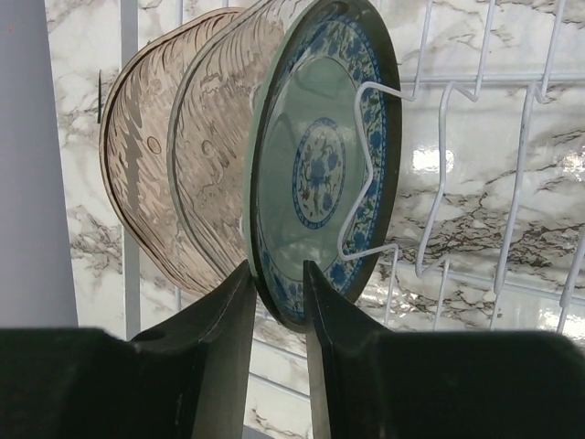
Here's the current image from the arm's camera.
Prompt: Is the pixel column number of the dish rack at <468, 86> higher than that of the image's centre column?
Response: yes

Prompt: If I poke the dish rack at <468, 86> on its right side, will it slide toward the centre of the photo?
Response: yes

